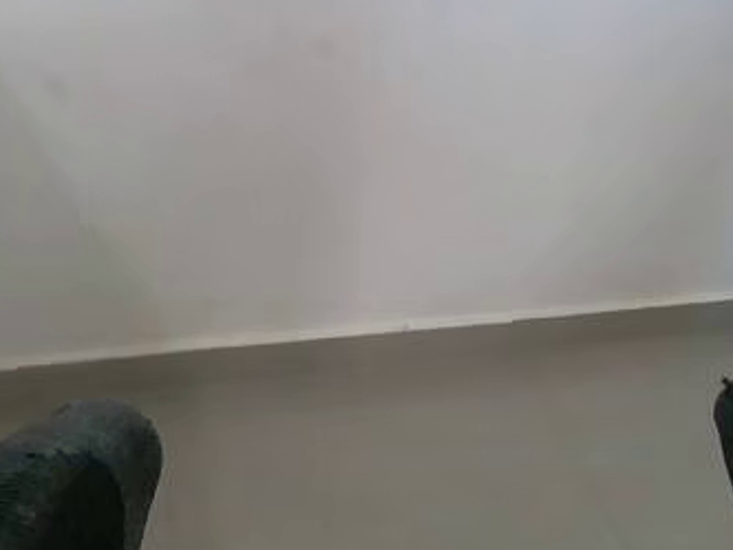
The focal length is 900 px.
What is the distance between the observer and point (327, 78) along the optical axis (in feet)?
3.27

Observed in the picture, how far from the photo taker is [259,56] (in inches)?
38.00

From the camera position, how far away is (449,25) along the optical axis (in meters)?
0.99

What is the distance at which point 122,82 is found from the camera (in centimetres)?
94.7

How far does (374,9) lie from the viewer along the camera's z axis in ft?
3.16

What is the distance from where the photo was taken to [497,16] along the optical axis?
3.280 ft

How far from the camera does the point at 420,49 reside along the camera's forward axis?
3.289 feet
